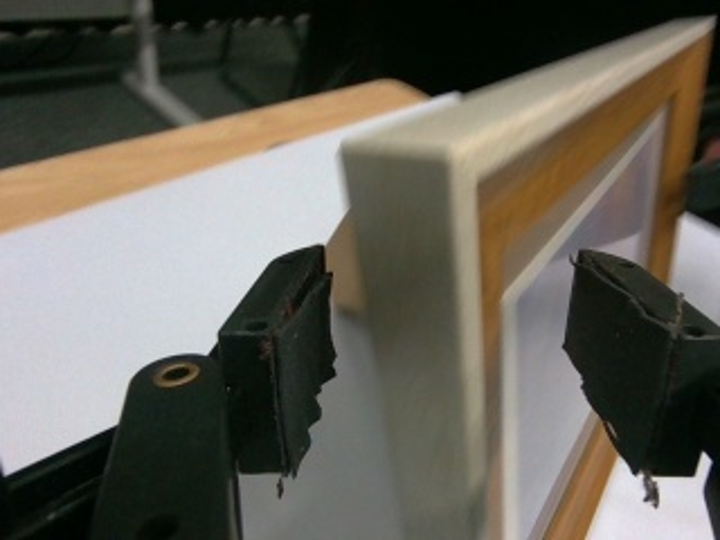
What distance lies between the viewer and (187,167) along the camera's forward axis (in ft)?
1.350

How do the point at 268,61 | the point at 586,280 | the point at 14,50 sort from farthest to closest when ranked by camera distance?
the point at 268,61 → the point at 14,50 → the point at 586,280

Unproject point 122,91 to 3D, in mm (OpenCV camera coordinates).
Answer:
(-798, -606, 1726)

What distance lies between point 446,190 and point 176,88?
195.4 centimetres

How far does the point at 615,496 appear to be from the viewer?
236mm

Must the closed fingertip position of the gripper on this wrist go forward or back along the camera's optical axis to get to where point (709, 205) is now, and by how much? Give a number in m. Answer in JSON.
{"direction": "forward", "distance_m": 0.125}

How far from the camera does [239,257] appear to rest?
0.318 metres

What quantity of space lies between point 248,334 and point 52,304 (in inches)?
9.57

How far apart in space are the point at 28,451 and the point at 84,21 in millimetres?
1946

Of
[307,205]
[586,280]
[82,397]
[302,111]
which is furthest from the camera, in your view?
[302,111]

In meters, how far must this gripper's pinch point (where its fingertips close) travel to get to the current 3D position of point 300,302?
0.041

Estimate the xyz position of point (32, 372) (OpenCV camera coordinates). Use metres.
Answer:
(-0.149, 0.047, 0.237)

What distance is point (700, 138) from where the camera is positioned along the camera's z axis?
262mm

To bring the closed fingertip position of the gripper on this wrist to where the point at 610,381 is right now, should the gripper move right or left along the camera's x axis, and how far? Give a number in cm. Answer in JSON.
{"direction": "right", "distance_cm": 2.5}

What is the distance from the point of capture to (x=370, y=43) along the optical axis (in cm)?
146.6

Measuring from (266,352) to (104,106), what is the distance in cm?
182.9

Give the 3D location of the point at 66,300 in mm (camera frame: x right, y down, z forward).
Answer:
(-153, 16, 271)

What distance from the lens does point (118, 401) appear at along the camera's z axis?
0.233 m

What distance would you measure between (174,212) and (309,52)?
135.2 cm

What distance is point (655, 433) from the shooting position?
0.072 m

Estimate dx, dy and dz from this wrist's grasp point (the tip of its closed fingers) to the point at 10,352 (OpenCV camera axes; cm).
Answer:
(-18.3, 3.1, 13.1)

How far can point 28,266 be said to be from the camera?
0.930 ft

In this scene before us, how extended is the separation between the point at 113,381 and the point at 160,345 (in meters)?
0.028

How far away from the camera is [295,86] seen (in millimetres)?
1651

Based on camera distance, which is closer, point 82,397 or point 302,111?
point 82,397

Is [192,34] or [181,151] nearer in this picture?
[181,151]

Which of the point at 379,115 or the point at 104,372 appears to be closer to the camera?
the point at 104,372
